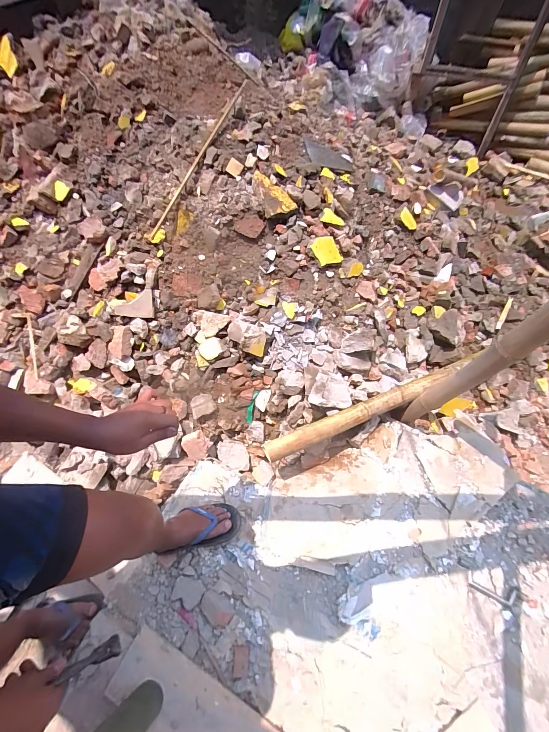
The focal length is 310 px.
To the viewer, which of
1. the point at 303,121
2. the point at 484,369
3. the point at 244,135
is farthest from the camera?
the point at 303,121

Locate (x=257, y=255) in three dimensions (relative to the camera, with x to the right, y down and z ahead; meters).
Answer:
(-0.063, -0.403, 1.134)

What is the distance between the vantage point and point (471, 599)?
820 millimetres

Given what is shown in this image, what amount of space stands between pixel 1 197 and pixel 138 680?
1.661 m

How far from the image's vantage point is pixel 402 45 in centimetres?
149.5

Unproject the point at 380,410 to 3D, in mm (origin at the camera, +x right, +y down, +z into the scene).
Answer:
(341, 142, 999)

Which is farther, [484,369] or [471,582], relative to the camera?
[471,582]

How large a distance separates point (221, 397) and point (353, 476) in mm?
517

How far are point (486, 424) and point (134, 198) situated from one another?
1.605m

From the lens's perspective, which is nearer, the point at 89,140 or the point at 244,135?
the point at 244,135

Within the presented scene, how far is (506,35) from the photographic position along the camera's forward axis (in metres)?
1.450

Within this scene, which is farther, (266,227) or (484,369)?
(266,227)

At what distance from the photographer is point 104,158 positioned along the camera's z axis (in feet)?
3.901

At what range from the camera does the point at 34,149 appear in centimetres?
118.7

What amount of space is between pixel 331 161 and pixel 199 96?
546 mm

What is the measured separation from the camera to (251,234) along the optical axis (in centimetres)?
112.7

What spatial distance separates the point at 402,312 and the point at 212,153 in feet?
2.990

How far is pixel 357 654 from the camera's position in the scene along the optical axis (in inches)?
29.42

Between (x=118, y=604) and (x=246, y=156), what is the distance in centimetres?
146.4

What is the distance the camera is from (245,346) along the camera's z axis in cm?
103.0

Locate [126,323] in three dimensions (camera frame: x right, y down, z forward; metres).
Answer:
(-0.532, -0.152, 1.121)

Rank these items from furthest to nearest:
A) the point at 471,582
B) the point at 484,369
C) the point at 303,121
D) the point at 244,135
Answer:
the point at 303,121, the point at 244,135, the point at 471,582, the point at 484,369

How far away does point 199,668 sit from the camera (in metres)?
0.772
